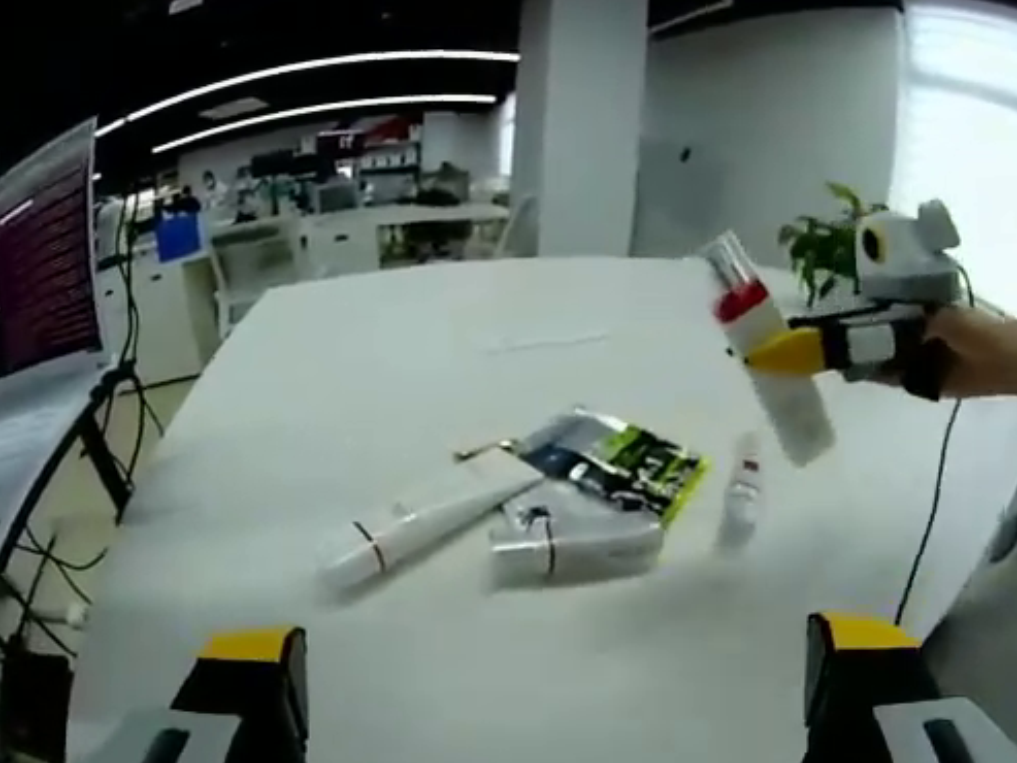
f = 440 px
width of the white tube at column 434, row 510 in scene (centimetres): 4
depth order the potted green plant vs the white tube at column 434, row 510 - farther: potted green plant
